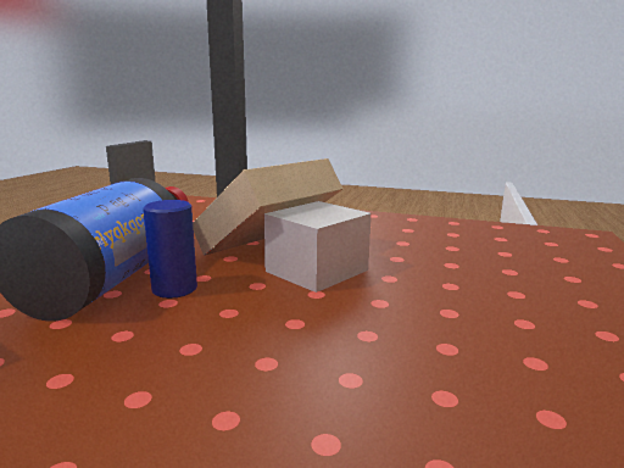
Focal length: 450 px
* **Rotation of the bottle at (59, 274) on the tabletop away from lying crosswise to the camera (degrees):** 80 degrees
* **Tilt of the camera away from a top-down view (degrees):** 73 degrees
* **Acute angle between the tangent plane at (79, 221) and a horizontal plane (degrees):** 36 degrees
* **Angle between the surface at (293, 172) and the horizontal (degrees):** 54 degrees
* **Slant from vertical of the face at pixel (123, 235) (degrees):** 19 degrees
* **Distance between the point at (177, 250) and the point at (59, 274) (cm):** 6.7 centimeters
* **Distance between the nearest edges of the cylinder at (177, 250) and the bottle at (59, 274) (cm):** 0.6 centimeters
